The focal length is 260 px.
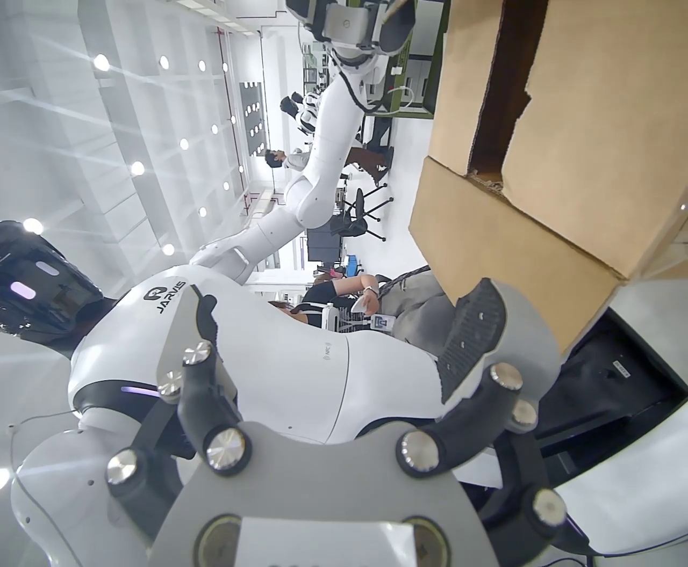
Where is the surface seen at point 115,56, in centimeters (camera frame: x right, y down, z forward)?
(-318.6, -318.2, 331.9)

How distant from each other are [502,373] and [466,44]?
0.334 meters

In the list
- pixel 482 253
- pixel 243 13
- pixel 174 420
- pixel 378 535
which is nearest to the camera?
pixel 378 535

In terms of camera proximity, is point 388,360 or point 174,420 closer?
point 174,420

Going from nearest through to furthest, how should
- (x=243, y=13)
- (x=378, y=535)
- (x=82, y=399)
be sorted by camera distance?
(x=378, y=535), (x=82, y=399), (x=243, y=13)

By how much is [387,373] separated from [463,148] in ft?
1.213

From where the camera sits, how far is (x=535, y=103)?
0.158 meters

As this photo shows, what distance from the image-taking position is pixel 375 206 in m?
3.509

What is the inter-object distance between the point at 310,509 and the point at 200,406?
40 mm

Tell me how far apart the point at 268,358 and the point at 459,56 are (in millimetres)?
480

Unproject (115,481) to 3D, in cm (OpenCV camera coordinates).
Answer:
(-5.2, 4.9, 5.5)

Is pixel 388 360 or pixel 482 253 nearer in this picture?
pixel 482 253

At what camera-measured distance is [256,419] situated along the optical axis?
1.313 ft

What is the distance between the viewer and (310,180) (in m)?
0.594

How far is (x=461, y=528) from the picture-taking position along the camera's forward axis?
0.147 ft

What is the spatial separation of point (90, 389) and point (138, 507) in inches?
15.98

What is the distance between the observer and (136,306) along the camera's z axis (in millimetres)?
383

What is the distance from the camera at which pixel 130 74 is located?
11.696ft

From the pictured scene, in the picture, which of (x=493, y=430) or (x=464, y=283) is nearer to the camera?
(x=493, y=430)

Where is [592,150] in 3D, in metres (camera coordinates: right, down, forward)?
(0.138, -0.067, 0.124)

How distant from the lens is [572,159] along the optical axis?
13.6 cm

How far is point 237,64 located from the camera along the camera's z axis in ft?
17.897
